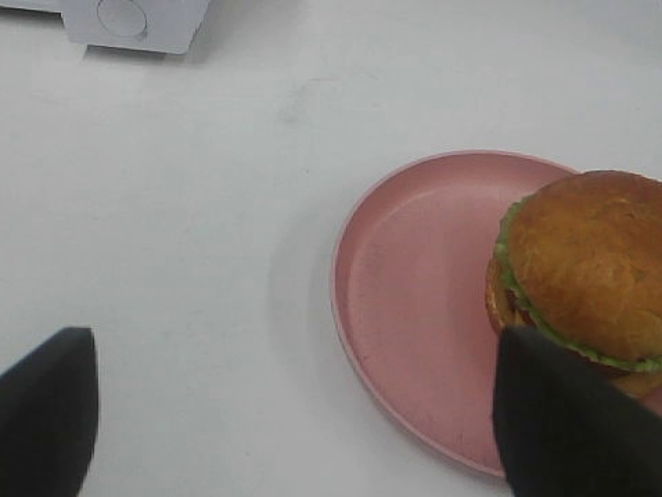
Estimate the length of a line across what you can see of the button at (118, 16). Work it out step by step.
Real size ~ 3.5 cm
Endpoints: (99, 16), (146, 16)
Apparent size = 146 - 99 = 47 px
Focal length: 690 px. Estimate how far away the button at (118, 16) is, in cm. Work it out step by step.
Depth = focal length * real size / apparent size = 690 * 3.5 / 47 = 51.4 cm
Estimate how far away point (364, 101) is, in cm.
51.7
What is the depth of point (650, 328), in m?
0.30
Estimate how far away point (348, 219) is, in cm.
40.2
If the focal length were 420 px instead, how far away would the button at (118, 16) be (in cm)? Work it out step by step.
Depth = focal length * real size / apparent size = 420 * 3.5 / 47 = 31.3 cm
